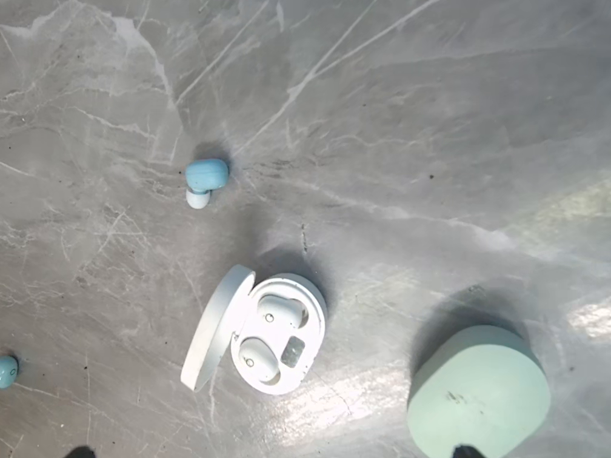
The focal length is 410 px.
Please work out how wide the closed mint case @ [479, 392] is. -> 60 mm.
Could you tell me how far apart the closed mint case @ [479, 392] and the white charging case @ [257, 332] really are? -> 96 mm.
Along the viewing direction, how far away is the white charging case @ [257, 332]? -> 194 mm.
